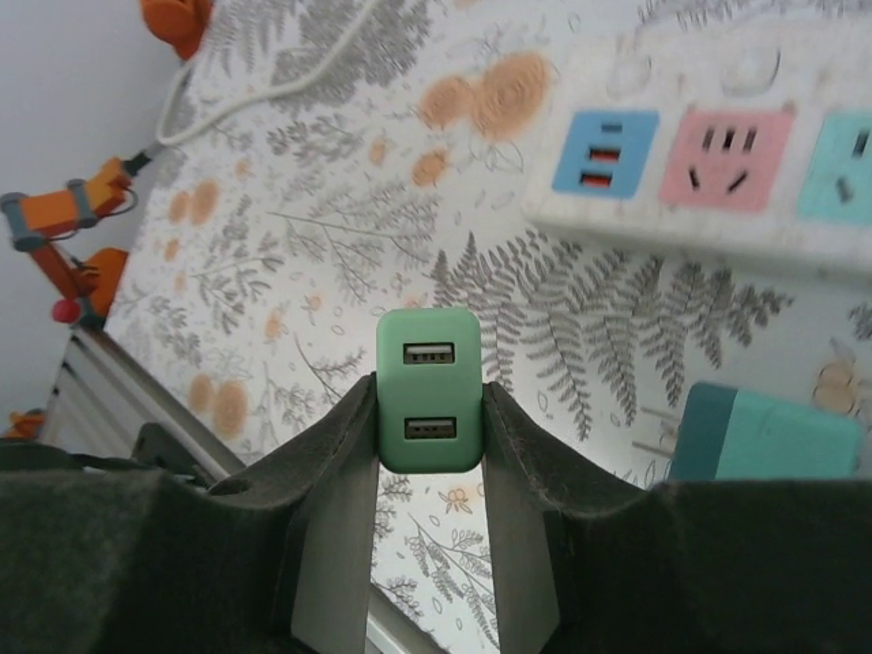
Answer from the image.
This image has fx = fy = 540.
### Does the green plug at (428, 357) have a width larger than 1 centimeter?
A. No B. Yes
B.

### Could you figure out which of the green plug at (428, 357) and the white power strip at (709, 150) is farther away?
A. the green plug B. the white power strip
B.

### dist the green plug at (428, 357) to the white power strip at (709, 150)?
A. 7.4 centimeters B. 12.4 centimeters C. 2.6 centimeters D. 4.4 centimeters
B.

